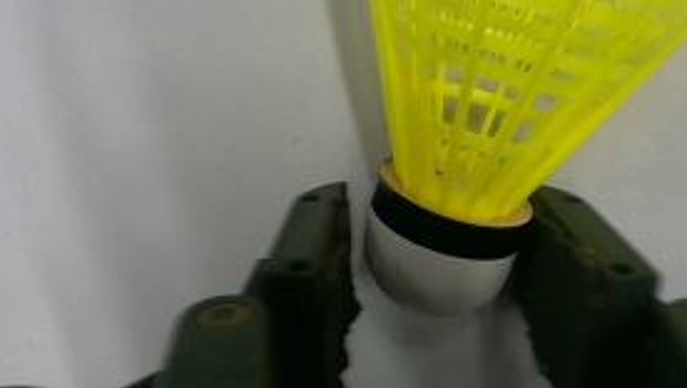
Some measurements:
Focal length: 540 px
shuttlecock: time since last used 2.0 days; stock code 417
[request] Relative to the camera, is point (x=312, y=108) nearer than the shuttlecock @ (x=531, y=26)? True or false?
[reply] false
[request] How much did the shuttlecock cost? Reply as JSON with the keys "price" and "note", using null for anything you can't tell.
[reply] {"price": null, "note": "The price can't be told from the photo."}
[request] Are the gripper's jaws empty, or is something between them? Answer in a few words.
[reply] Something is between them.
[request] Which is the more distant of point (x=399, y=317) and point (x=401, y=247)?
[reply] point (x=399, y=317)
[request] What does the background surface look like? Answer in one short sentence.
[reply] It is a plain, pale whitish surface.
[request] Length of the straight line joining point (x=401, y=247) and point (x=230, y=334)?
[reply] 3.0 centimeters
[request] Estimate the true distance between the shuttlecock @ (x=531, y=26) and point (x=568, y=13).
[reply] 0.4 centimeters
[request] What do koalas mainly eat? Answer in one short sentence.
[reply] Koalas mainly eat eucalyptus leaves.
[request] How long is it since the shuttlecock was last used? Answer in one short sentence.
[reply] The shuttlecock was last used 2.0 days ago.
